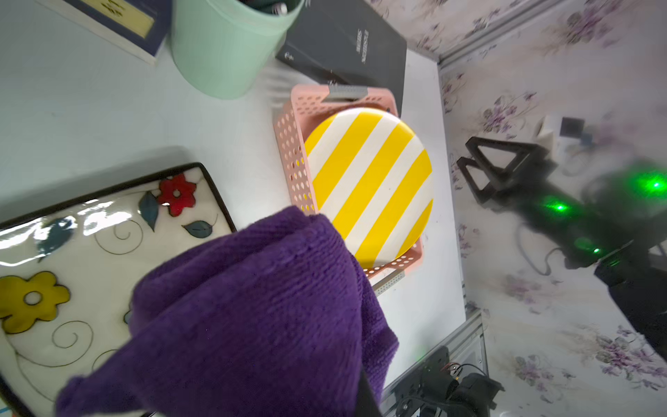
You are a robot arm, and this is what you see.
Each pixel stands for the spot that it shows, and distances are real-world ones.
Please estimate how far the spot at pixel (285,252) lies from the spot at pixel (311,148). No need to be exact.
About 0.31m
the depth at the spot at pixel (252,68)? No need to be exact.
About 0.27m
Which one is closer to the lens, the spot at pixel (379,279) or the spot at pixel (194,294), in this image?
The spot at pixel (194,294)
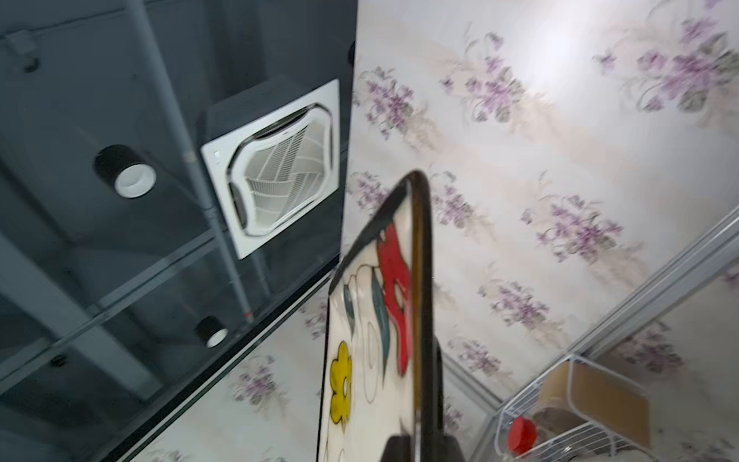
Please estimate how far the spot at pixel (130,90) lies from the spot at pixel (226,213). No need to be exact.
About 0.95m
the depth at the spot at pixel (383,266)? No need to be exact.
About 0.12m
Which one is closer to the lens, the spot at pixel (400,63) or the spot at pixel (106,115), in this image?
The spot at pixel (400,63)
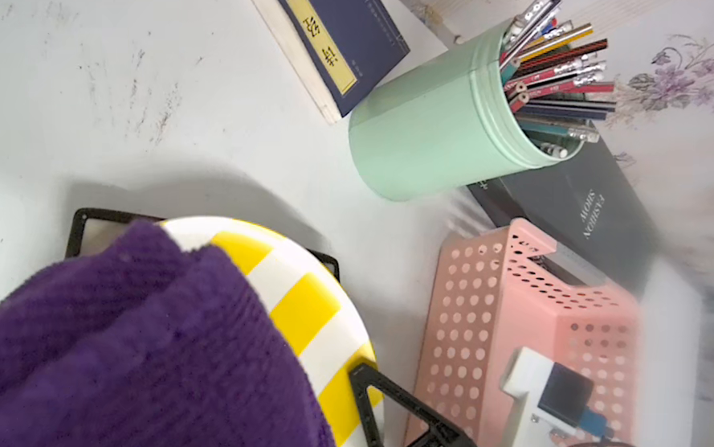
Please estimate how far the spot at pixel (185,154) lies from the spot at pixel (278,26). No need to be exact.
About 0.14m
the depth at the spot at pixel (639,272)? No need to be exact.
About 0.72m
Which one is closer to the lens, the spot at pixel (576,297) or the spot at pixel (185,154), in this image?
The spot at pixel (185,154)
